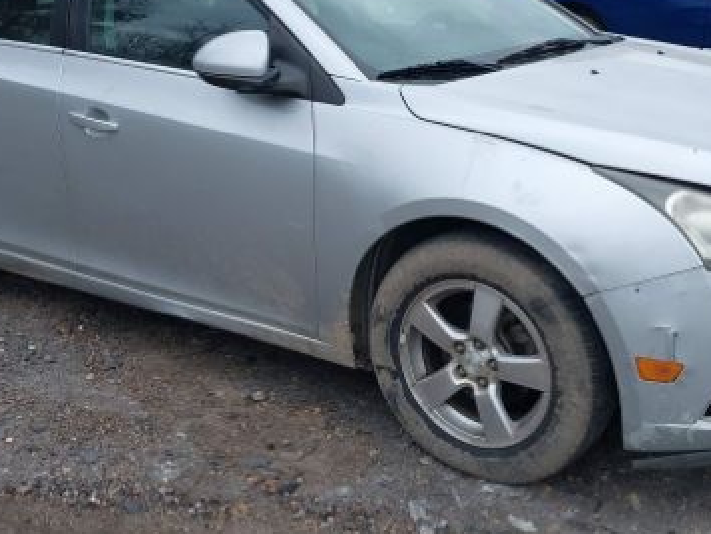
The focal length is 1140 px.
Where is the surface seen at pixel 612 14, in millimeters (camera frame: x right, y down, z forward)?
(2020, -1981, 8853)

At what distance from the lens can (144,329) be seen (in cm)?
452

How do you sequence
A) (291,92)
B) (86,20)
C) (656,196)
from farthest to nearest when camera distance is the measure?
(86,20)
(291,92)
(656,196)

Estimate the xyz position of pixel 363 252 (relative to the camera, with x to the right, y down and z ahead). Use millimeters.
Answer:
(24, -45, 3370)

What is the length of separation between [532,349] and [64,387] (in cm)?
173

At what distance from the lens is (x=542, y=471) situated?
3.20 m

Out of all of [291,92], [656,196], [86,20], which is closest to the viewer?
[656,196]

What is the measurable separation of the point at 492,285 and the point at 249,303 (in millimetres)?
943

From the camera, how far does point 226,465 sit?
137 inches

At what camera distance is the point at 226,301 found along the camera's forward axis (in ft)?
12.5

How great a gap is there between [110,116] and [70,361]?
946 mm

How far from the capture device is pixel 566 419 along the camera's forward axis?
3097 millimetres

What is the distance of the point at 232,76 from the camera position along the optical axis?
11.3ft

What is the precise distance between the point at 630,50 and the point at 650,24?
483cm

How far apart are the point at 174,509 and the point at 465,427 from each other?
860mm

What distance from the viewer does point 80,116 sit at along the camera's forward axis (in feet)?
13.0

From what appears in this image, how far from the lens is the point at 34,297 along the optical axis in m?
4.88

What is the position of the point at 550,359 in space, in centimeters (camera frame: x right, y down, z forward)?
(53, 25, 307)

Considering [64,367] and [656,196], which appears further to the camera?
[64,367]

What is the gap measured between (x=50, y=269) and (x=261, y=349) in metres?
0.85

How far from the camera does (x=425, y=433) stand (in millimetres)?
3413

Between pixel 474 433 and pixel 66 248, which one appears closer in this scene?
pixel 474 433

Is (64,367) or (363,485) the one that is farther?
(64,367)
